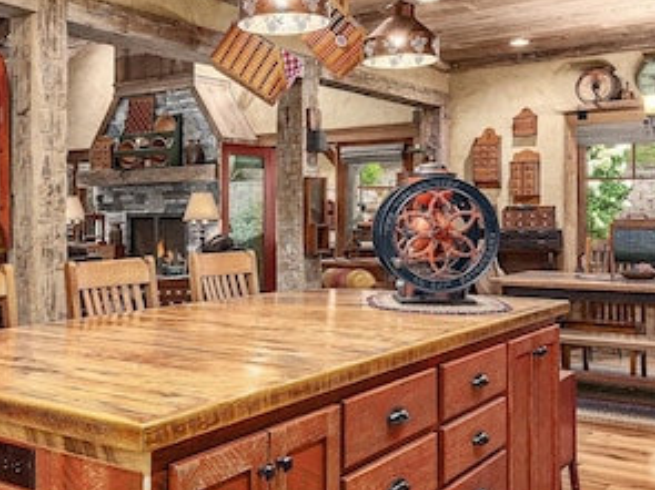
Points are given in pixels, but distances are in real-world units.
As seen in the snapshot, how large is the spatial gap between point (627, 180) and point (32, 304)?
20.6 feet

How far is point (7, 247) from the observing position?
4.26 meters

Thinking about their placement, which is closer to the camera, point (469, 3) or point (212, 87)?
point (469, 3)

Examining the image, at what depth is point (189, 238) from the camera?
10314 mm

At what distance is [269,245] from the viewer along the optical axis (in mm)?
10011

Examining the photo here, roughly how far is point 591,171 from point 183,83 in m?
4.68

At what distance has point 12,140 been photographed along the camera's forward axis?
4.25 metres

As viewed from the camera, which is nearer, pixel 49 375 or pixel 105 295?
pixel 49 375

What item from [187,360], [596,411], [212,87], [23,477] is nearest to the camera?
[23,477]

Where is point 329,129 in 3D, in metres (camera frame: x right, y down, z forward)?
(0.00, -1.39, 10.39)

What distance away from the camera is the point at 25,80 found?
4.22 m

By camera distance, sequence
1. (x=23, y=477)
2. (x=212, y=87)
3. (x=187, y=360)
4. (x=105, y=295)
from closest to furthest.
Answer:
(x=23, y=477), (x=187, y=360), (x=105, y=295), (x=212, y=87)

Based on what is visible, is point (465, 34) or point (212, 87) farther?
point (212, 87)

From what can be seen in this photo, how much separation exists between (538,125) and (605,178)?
2.62 ft

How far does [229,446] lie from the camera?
56.6 inches

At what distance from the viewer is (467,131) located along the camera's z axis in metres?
9.21

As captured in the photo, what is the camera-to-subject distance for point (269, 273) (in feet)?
31.2

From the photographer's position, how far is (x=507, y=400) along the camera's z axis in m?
2.71

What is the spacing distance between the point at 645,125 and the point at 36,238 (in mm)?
6138

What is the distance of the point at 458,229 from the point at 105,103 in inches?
393

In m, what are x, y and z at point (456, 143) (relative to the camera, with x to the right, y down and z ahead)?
(1.30, -1.07, 9.26)

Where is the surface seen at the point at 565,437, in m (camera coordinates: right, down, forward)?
(0.85, 0.71, 3.32)

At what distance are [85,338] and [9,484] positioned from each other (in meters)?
0.73
